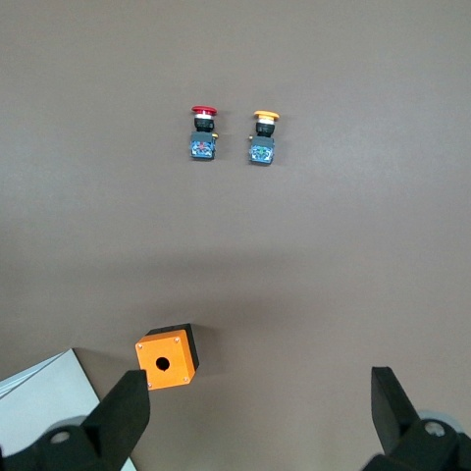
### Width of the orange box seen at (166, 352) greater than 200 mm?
no

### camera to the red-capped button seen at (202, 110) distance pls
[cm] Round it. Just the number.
57

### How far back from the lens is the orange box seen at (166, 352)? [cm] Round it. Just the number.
58

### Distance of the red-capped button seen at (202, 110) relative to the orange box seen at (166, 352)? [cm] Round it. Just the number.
37

